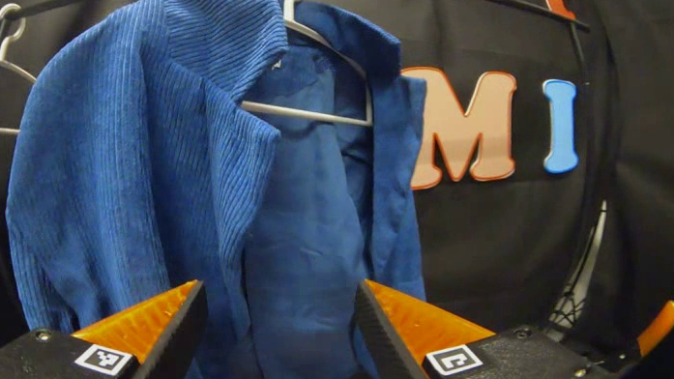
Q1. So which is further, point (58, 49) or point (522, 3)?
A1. point (58, 49)

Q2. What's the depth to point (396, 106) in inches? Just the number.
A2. 10.9

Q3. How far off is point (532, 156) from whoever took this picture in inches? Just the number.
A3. 26.7

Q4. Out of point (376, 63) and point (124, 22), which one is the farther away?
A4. point (376, 63)

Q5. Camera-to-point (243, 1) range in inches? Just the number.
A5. 5.4

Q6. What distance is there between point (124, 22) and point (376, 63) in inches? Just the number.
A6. 9.0

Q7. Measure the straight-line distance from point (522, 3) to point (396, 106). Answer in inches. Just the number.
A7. 11.1

